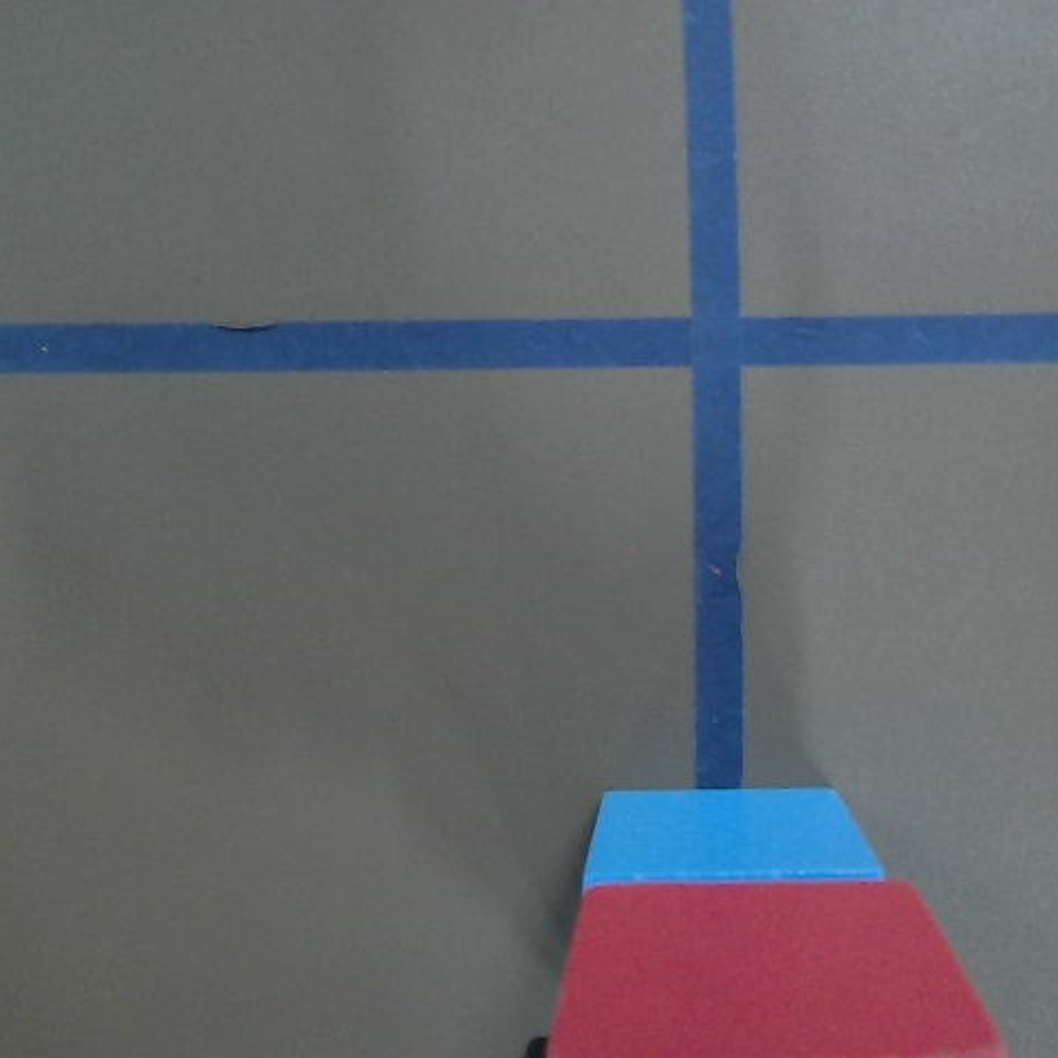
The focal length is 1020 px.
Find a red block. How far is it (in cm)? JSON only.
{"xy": [794, 968], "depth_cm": 13.2}
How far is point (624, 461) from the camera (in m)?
0.209
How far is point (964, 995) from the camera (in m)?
0.126
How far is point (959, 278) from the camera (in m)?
0.209
